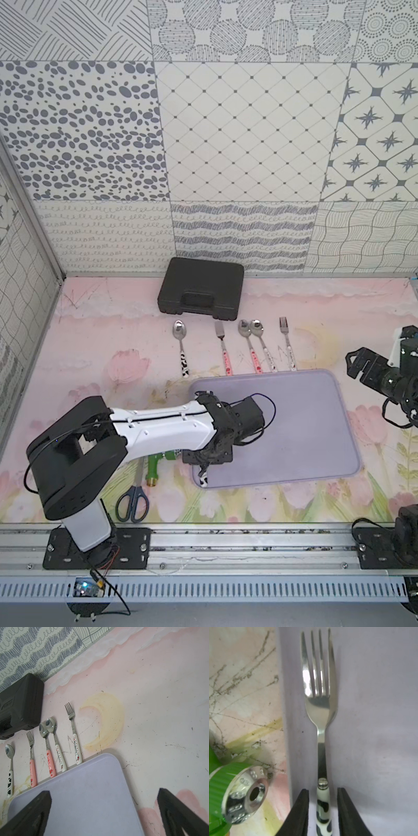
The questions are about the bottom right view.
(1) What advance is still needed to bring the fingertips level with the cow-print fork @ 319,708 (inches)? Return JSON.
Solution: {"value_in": 0.8}
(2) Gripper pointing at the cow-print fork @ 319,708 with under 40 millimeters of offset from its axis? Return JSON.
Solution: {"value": false}
